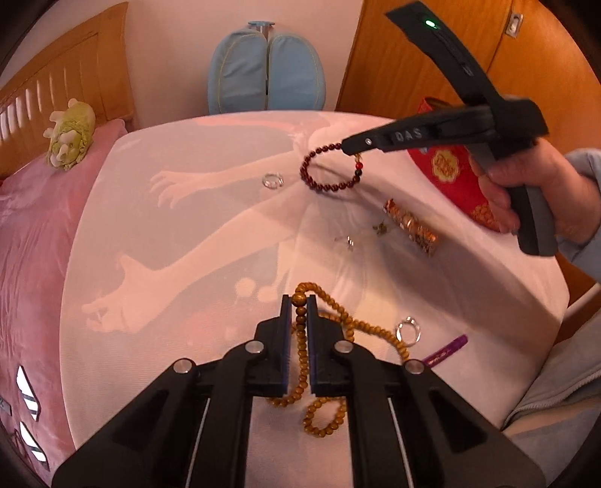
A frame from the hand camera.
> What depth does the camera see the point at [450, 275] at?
Close to 0.191 m.
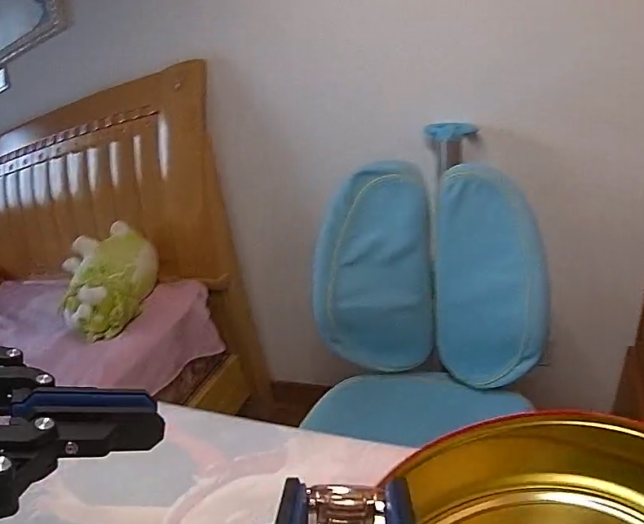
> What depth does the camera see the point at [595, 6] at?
Close to 0.833 m.
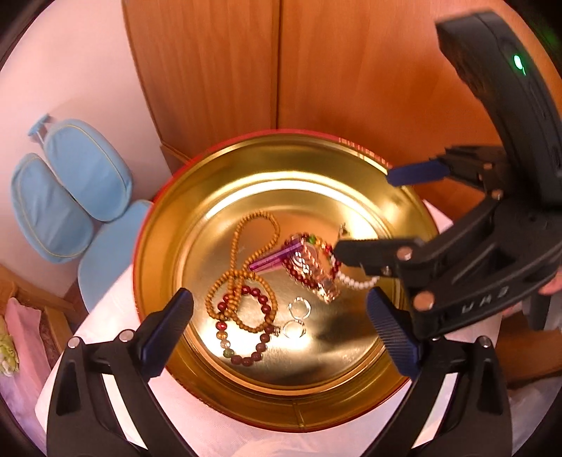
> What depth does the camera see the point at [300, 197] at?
Close to 0.270 m.
